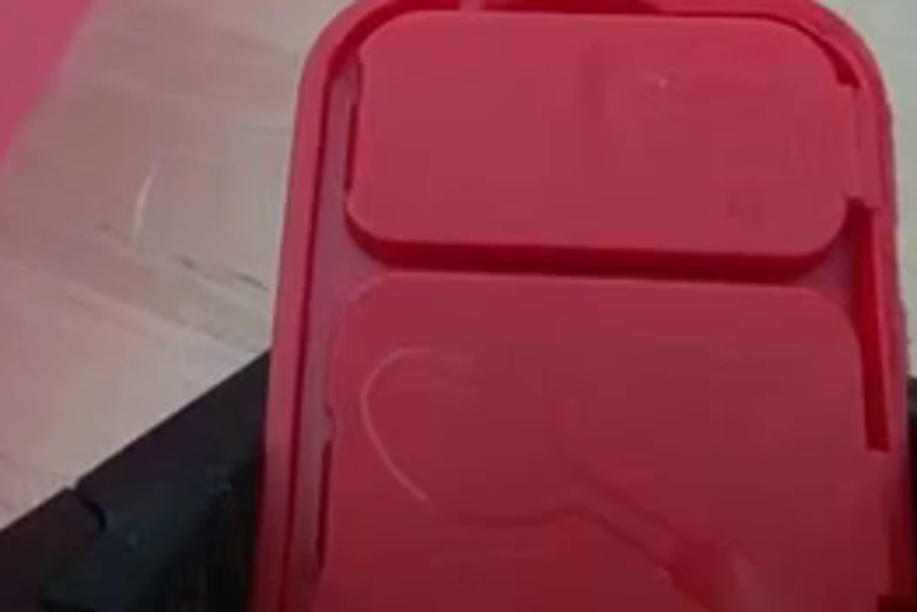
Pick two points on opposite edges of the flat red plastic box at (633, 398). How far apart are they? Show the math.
True span ≈ 4.7 cm
Edge pixels: (271, 398), (904, 398)
Span in pixels = 904 − 271 = 633 px
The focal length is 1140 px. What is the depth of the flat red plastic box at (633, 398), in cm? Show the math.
Distance from the camera = focal length × true span / span in pixels = 1140 × 4.7 / 633 = 8.5 cm
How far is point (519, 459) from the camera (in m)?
0.081
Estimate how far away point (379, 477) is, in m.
0.080
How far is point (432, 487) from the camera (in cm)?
8.0
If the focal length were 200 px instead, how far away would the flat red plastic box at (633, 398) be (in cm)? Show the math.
Distance from the camera = focal length × true span / span in pixels = 200 × 4.7 / 633 = 1.5 cm
